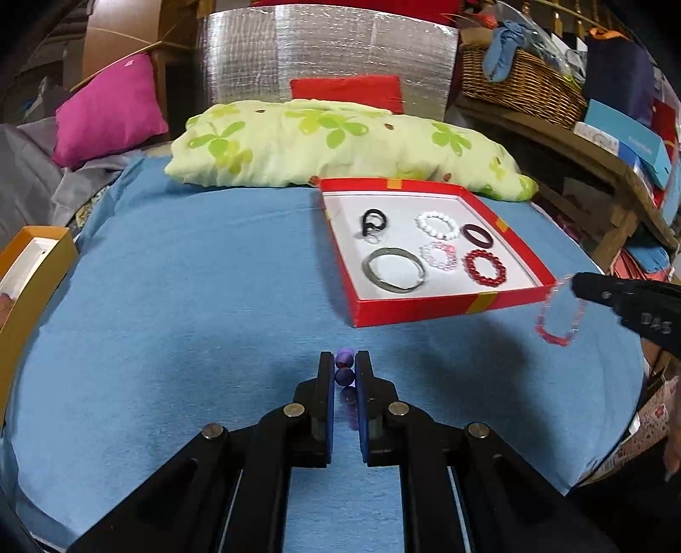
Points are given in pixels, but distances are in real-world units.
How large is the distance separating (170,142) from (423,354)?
828 millimetres

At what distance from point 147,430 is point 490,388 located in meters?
0.278

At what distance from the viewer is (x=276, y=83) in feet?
2.431

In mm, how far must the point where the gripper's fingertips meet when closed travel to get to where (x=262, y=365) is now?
87

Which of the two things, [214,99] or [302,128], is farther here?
[214,99]

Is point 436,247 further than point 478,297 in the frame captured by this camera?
Yes

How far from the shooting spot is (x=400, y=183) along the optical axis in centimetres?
40.6

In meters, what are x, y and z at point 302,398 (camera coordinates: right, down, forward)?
(-0.014, 0.039, 0.089)

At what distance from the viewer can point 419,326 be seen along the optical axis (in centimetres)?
22.4

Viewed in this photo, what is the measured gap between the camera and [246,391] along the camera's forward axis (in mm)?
173

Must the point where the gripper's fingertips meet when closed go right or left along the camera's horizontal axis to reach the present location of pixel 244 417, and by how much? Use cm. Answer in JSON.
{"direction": "left", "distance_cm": 6.7}

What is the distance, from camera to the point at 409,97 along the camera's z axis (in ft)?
2.637

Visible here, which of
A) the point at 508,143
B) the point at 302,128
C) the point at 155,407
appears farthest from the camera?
the point at 508,143

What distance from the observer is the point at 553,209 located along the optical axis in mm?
694

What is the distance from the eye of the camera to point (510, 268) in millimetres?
296

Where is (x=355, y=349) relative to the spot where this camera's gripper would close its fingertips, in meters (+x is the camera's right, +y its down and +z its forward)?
(0.012, 0.011, 0.074)

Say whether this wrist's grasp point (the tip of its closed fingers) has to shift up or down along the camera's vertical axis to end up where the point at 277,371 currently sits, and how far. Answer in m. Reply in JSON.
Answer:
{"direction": "down", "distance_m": 0.026}

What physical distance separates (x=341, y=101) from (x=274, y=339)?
0.908m

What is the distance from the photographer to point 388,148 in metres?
0.405

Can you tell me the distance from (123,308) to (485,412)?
1.192 feet

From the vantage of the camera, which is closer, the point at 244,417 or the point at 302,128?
the point at 244,417

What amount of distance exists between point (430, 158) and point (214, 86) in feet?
2.962

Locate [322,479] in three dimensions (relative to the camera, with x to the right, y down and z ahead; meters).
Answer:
(-0.011, 0.122, 0.138)

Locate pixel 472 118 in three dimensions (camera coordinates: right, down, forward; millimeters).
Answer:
(595, -783, 869)

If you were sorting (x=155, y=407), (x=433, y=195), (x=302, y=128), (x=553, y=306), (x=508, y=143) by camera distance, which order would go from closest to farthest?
(x=155, y=407) < (x=553, y=306) < (x=302, y=128) < (x=433, y=195) < (x=508, y=143)

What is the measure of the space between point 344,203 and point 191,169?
277 mm

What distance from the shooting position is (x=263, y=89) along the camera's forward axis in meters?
0.753
